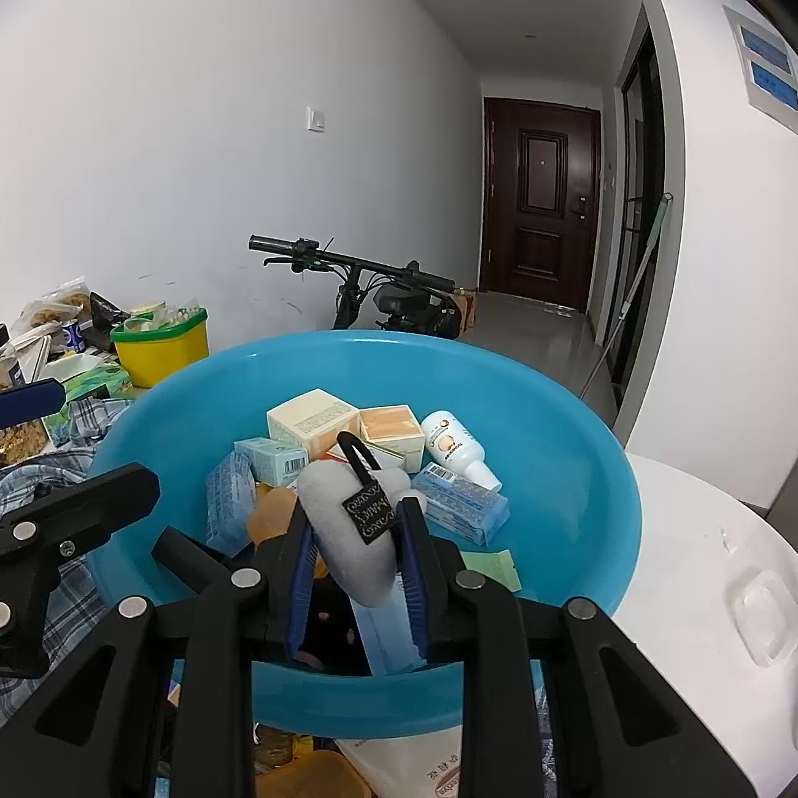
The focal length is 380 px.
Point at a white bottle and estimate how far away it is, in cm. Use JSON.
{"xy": [455, 450], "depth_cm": 30.7}
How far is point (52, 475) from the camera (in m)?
0.261
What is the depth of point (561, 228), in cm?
301.0
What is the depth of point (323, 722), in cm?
8.5
